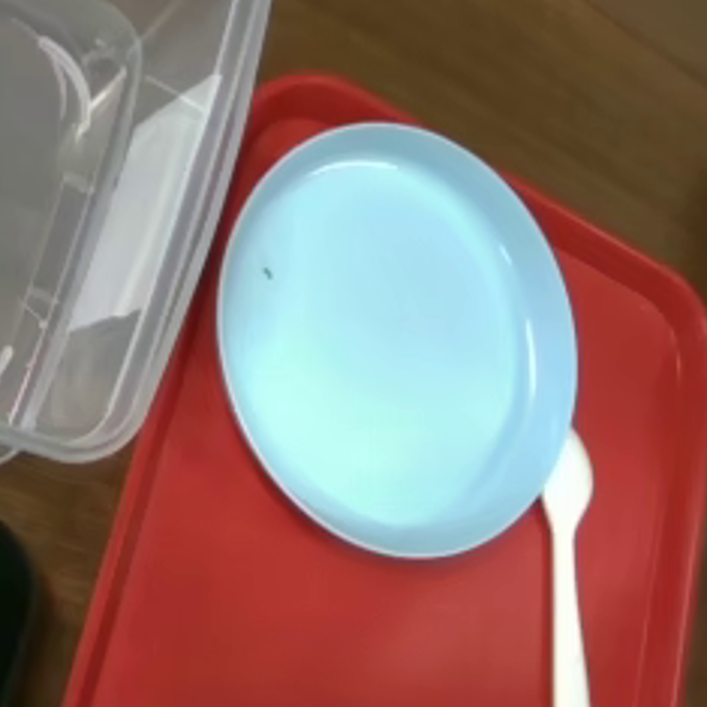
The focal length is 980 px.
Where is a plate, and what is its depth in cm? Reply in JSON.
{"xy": [395, 314], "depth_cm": 42.9}
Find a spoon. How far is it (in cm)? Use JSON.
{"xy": [570, 482], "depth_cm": 45.9}
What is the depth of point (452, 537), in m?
0.418
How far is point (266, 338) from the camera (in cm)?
39.5
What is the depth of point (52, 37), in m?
0.370
